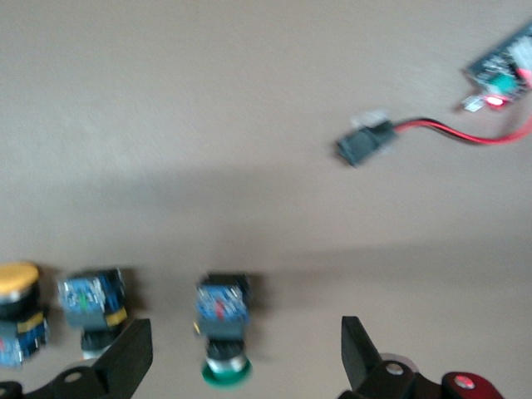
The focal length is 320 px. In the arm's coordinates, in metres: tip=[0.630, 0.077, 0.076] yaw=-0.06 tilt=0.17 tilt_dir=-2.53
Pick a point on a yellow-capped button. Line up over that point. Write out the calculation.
Yellow-capped button: at (19, 276)
Where the gripper would land: (269, 262)
Gap right in the image ≈ -0.200 m
Gap up in the image ≈ -0.010 m
Image right, in the arm's axes = (cos(yaw), sin(yaw)) = (cos(-0.06), sin(-0.06)) = (0.998, -0.060)
Image up, in the arm's axes = (-sin(yaw), cos(yaw)) = (0.060, 0.998)
Move = gap right · image right + gap up · image up = -0.200 · (0.998, -0.060) + (-0.010) · (0.060, 0.998) = (-0.200, 0.002) m
Goal = tip + move = (0.630, 0.077) + (-0.200, 0.002) = (0.430, 0.079) m
Length of the move = √((-0.200)² + 0.002²) = 0.200 m
Lined up already (within 0.02 m)? 0.200 ≥ 0.02, so no
